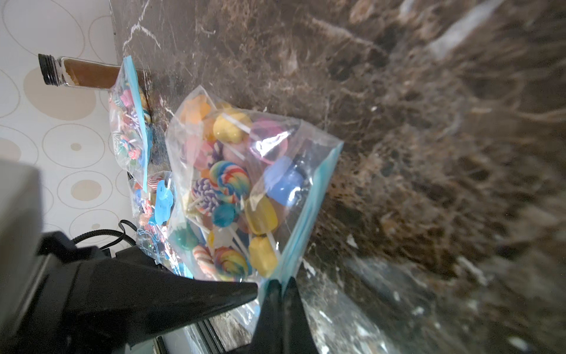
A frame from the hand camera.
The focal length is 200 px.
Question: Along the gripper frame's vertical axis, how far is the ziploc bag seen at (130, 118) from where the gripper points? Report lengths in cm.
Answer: up 3.0 centimetres

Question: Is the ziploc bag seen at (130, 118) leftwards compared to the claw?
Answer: yes

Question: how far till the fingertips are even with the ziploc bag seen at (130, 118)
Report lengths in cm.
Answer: 21.9 centimetres

